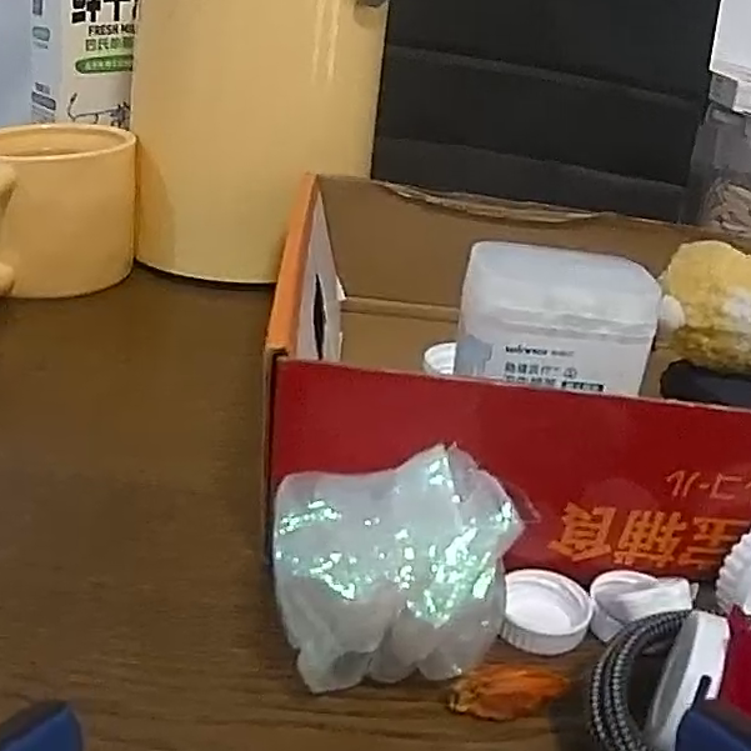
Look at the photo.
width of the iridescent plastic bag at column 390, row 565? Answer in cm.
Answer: 5.8 centimeters
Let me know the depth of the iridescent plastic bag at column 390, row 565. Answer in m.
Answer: 0.217 meters
